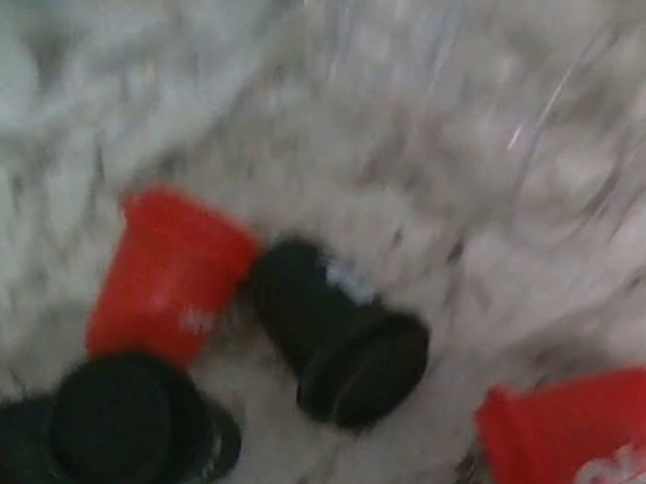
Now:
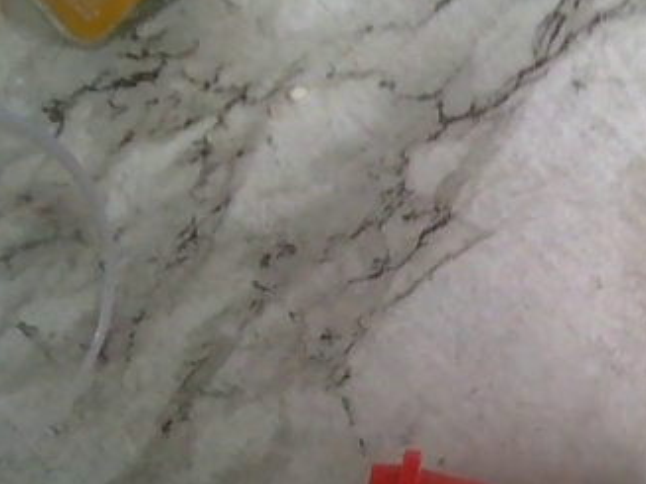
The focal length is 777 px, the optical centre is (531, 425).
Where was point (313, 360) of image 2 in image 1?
out of view
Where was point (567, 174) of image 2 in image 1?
out of view
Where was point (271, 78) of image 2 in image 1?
out of view
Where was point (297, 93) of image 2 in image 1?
out of view
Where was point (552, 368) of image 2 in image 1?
out of view
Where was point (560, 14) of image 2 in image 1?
out of view
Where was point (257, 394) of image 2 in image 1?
out of view
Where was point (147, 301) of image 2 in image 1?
out of view
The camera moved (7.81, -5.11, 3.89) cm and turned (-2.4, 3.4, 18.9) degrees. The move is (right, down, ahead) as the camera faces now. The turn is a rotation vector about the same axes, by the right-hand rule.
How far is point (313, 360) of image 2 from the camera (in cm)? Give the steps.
In image 1: out of view, so can't triangulate
Estimated depth ≈ 16.5 cm
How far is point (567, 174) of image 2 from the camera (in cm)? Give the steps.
In image 1: out of view, so can't triangulate
Estimated depth ≈ 16.7 cm
